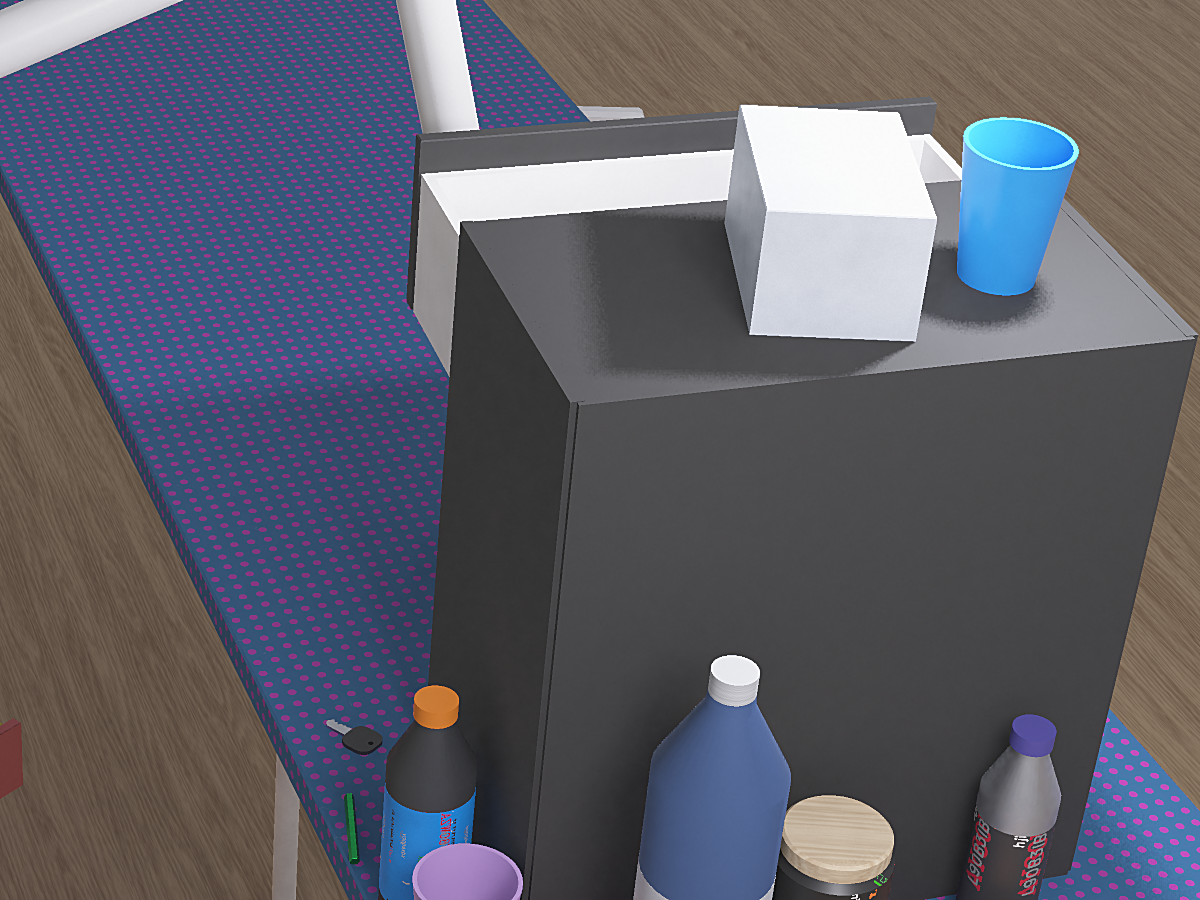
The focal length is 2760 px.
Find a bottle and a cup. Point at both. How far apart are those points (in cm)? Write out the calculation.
Bottle: pixel (1013, 818), depth ≈ 188.3 cm
Cup: pixel (1010, 201), depth ≈ 175.8 cm
Difference in the image plane ≈ 41.0 cm
Depth difference = 188.3 - 175.8 = 12.5 cm
Distance = √(difference in the image plane² + depth difference²) = √(41.0² + 12.5²) = 42.9 cm
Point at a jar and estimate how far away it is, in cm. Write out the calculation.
Position in the image: (834, 852)
Edge pixels: (780, 847), (892, 847)
Size in pixels = 892 - 780 = 112 px
True size ≈ 7.3 cm
Depth = focal length × true size / size in pixels = 2760 × 7.3 / 112 = 179.9 cm
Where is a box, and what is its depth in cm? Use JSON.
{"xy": [828, 224], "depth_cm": 169.1}
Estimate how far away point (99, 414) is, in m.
4.096
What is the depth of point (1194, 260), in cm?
481.9
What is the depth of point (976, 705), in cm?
189.5
